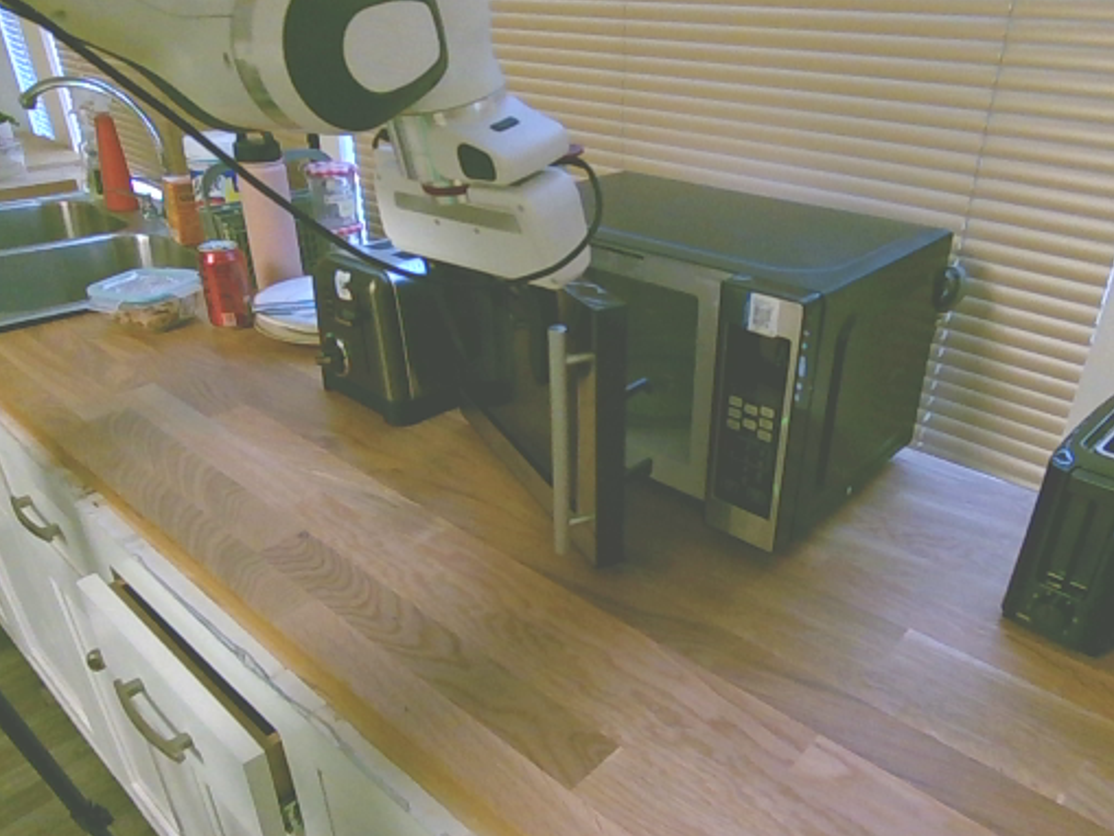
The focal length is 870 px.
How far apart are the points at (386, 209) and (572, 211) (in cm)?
18.5
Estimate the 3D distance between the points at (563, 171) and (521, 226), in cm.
4.6
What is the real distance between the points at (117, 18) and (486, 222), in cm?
24.4
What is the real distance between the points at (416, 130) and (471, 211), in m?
0.071
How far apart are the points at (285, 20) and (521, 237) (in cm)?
19.6
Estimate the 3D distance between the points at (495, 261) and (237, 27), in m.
0.219
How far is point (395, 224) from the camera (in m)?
0.693
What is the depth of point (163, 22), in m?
0.509
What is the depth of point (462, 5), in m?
0.536
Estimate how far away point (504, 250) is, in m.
0.620
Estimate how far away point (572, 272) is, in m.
0.601
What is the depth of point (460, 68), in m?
0.554
